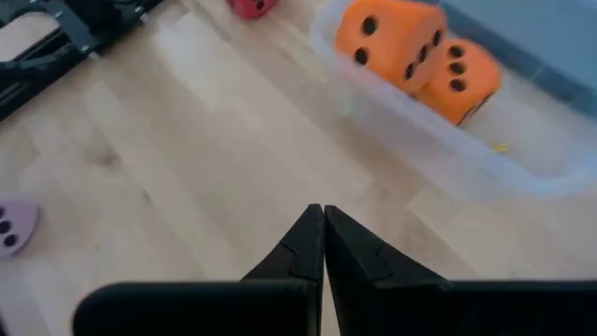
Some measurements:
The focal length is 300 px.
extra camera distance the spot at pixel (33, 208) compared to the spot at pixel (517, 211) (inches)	2.8
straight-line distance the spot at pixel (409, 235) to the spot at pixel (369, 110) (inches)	6.8
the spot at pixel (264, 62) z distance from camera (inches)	18.2
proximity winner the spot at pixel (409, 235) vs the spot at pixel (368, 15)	spot at pixel (368, 15)
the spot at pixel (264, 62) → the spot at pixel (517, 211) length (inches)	15.3
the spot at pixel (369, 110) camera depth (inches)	16.3
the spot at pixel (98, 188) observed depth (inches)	16.8
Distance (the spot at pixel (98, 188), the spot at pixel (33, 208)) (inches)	3.6
